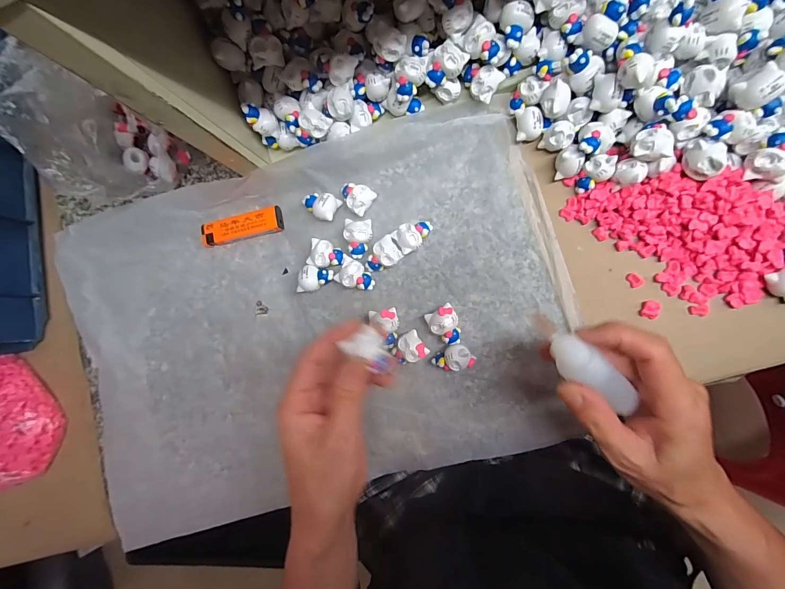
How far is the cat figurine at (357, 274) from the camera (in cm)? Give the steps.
Opposite edges: (340, 268), (374, 285)
Real size ≈ 3.5 cm
Size in the image = √((374 − 340)² + (285 − 268)²) = 38 px
Focal length ≈ 360 px
Distance from the camera = focal length × real size / size in the image = 360 × 3.5 / 38 = 33.2 cm
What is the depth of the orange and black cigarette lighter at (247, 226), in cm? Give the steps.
Opposite edges: (201, 236), (282, 217)
Real size ≈ 8.1 cm
Size in the image = √((282 − 201)² + (236 − 217)²) = 83 px
Distance from the camera = focal length × real size / size in the image = 360 × 8.1 / 83 = 35.1 cm
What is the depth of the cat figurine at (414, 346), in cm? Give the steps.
Opposite edges: (401, 335), (419, 361)
Real size ≈ 2.8 cm
Size in the image = √((419 − 401)² + (361 − 335)²) = 32 px
Distance from the camera = focal length × real size / size in the image = 360 × 2.8 / 32 = 31.5 cm
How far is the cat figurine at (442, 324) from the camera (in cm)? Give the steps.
Opposite edges: (439, 306), (458, 342)
Real size ≈ 3.6 cm
Size in the image = √((458 − 439)² + (342 − 306)²) = 41 px
Distance from the camera = focal length × real size / size in the image = 360 × 3.6 / 41 = 31.6 cm
